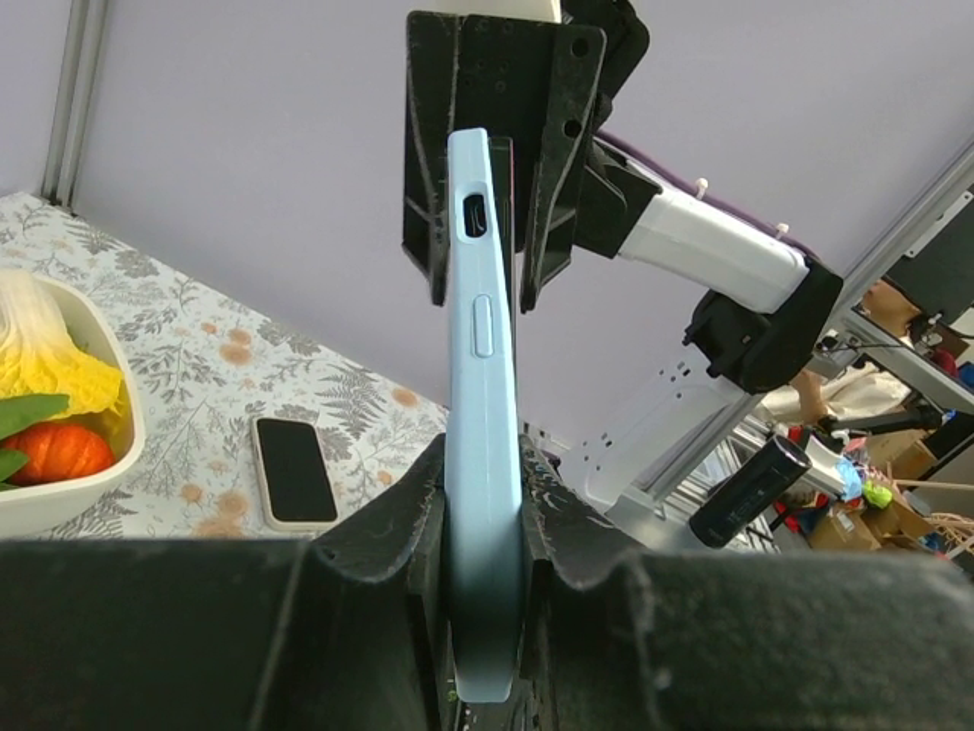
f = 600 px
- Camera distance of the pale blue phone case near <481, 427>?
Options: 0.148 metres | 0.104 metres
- 0.104 metres
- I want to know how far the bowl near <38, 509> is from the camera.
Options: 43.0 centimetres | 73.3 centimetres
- 43.0 centimetres
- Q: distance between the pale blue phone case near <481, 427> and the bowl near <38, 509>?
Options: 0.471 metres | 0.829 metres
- 0.471 metres
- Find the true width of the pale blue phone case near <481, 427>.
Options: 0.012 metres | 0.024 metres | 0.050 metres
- 0.012 metres
